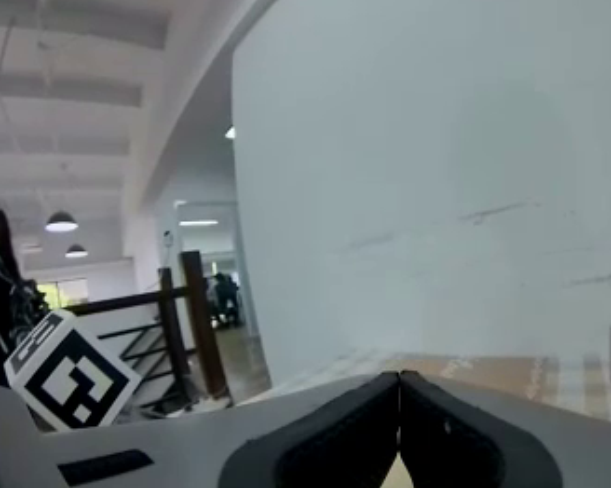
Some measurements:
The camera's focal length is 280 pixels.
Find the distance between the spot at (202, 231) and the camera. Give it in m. I'd estimate 4.72 meters.
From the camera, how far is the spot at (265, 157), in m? It's 1.07 meters away.
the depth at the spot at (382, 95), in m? It's 0.62 meters away.
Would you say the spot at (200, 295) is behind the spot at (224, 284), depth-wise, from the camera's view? No.
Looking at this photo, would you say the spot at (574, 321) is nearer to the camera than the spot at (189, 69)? Yes.
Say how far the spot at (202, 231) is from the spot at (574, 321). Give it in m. My estimate is 4.89 meters.
